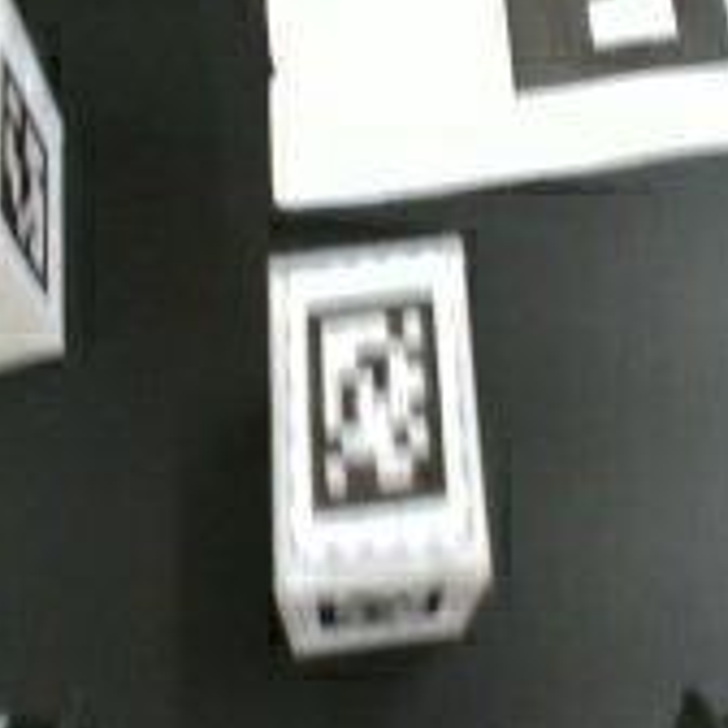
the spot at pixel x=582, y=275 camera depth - 14 cm
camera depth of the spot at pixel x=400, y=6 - 15 cm
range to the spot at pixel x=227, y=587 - 12 cm
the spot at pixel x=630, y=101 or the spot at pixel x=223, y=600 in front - The spot at pixel x=223, y=600
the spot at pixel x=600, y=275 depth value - 14 cm
